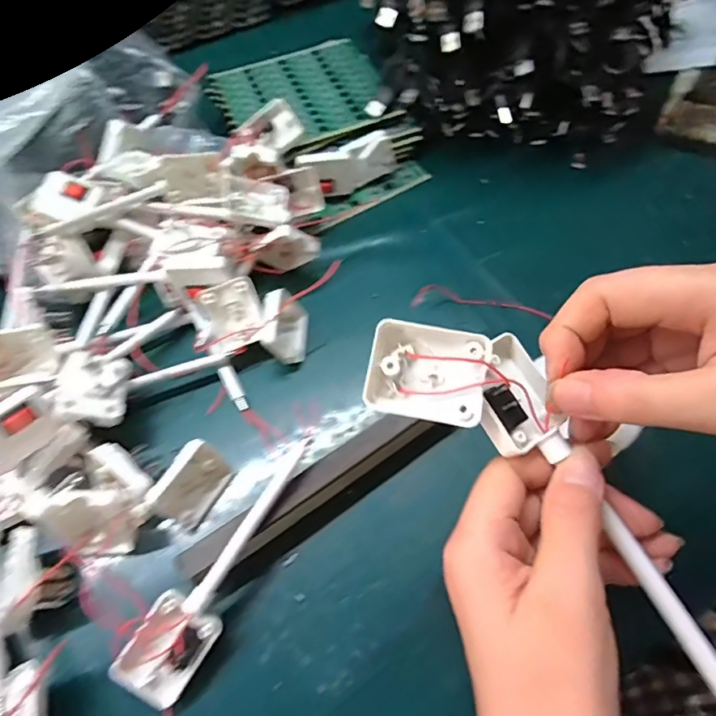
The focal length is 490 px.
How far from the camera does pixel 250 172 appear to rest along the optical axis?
436mm

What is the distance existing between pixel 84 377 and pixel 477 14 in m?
0.403

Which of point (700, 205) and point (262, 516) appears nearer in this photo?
point (262, 516)

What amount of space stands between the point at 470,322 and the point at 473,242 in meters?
0.084

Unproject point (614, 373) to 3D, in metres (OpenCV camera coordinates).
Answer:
(0.096, 0.006, 0.185)

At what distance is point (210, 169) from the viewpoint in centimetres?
40.1

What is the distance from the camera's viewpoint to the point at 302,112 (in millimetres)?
479

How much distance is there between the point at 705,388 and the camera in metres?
0.166

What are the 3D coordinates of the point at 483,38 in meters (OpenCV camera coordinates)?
(0.107, -0.270, 0.417)

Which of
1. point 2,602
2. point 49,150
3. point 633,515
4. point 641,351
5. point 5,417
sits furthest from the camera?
point 49,150

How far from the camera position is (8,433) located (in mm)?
307

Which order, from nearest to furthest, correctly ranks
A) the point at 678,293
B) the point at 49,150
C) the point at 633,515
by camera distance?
the point at 678,293 < the point at 633,515 < the point at 49,150

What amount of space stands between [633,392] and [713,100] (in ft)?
1.597

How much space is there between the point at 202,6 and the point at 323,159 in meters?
0.328

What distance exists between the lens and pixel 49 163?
1.432 feet

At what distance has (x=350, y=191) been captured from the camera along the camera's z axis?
0.463 metres

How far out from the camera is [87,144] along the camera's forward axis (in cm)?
44.9

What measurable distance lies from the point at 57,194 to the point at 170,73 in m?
0.177

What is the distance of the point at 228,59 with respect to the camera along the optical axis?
638mm

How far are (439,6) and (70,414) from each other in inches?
15.70

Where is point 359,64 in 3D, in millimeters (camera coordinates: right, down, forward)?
(1, -304, 510)

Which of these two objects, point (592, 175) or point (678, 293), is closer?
point (678, 293)

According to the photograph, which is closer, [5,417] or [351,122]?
[5,417]
